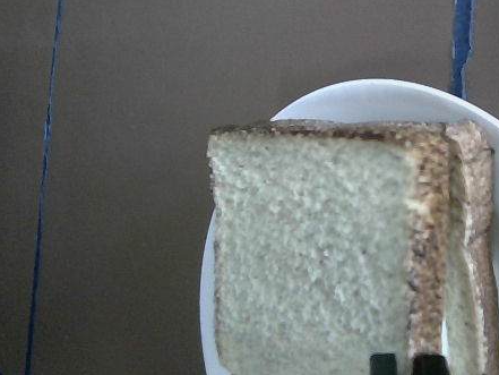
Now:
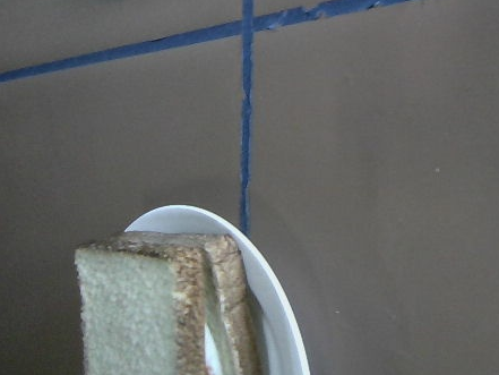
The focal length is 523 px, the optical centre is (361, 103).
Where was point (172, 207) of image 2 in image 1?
[358, 84]
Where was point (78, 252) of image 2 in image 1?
[214, 138]
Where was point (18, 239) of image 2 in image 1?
[96, 143]
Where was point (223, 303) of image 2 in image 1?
[469, 228]
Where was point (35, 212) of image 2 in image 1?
[120, 109]
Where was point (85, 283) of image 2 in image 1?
[222, 185]
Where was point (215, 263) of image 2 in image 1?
[465, 161]
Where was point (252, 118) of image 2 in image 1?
out of view
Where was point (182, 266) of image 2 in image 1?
[426, 158]
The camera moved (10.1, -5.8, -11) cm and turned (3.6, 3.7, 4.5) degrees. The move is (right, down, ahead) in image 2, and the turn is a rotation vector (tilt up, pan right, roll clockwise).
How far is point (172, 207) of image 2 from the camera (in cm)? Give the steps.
In image 1: (358, 84)
Lens distortion: small
With the camera's turn undone = (358, 84) rotated by (-3.6, -3.7, -4.5) degrees = (324, 118)
Shift in x = 324 - 172 = 152 px
Pixels from centre = 324 - 361 = -37 px
Depth = (focal length × move right - pixels from centre × move ahead) / shift = (523 × 10.1 - (-37) × (-11)) / 152 = (5282.3 - 407) / 152 = 4875.3 / 152 = 32.1 cm
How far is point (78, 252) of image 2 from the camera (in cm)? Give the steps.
In image 1: (214, 138)
Lens distortion: small
With the camera's turn undone = (214, 138) rotated by (-3.6, -3.7, -4.5) degrees = (180, 185)
Shift in x = 180 - 78 = 102 px
Pixels from centre = 180 - 361 = -181 px
Depth = (focal length × move right - pixels from centre × move ahead) / shift = (523 × 10.1 - (-181) × (-11)) / 102 = (5282.3 - 1991) / 102 = 3291.3 / 102 = 32.3 cm
